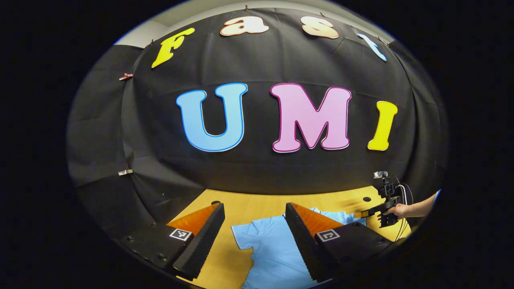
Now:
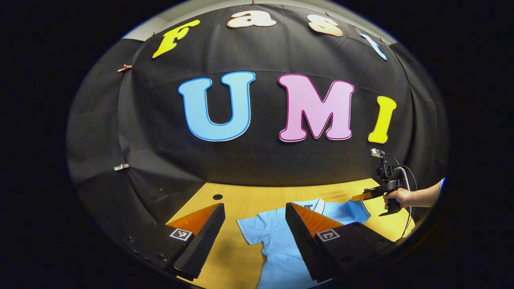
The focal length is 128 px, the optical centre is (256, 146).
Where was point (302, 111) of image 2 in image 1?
[296, 122]
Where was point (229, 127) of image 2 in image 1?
[224, 138]
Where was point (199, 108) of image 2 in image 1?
[195, 120]
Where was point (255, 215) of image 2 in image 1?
[249, 222]
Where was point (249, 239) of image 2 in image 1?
[240, 244]
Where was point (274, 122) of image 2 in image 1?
[267, 133]
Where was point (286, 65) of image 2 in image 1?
[278, 73]
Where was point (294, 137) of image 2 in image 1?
[287, 147]
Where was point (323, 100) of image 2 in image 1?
[317, 109]
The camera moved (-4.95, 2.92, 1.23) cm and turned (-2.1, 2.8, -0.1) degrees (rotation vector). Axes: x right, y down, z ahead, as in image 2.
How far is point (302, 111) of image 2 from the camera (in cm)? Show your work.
Match in image 1: (296, 122)
Lens distortion: too large to triangulate
Estimated depth: about 45.9 cm
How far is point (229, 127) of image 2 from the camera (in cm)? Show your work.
Match in image 1: (224, 138)
Lens distortion: small
Without the rotation = (224, 138) rotated by (2.1, -2.8, 0.1) degrees = (217, 133)
Disparity in x = 217 - 229 = -12 px
Pixels from centre = 217 - 256 = -39 px
Depth = (focal length * move right - pixels from centre * move ahead) / disparity = (128 * (-4.95) - (-39) * 1.23) / (-12) = (-633.6 - (-47.97)) / (-12) = -585.63 / (-12) = 48.8 cm
